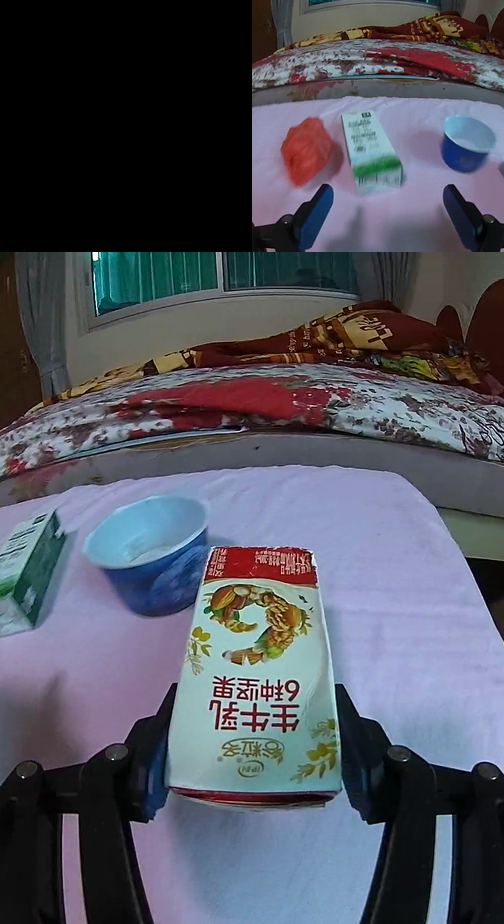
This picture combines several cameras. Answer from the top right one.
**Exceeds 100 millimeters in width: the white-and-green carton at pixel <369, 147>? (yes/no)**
no

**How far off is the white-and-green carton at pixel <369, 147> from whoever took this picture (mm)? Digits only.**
188

